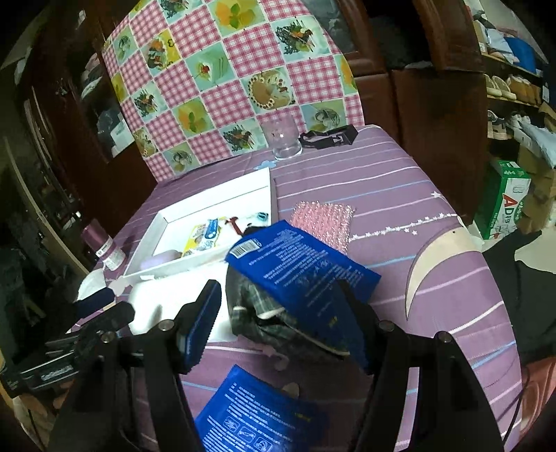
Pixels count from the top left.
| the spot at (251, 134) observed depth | 59.4 cm. |
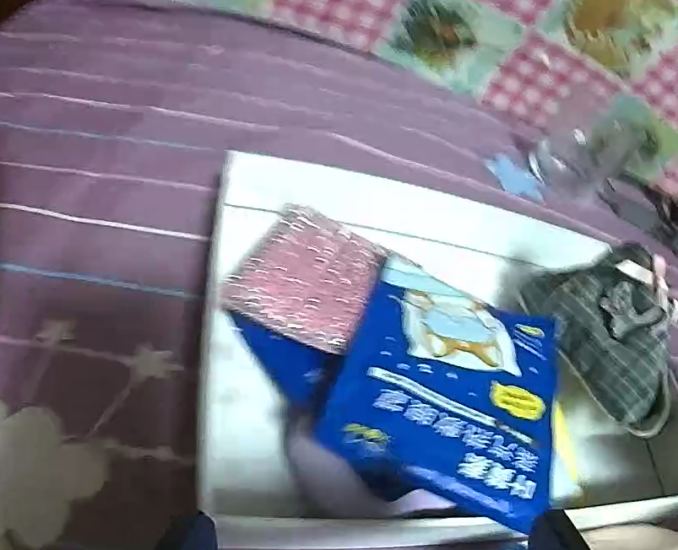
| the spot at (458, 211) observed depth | 31.7 cm. |
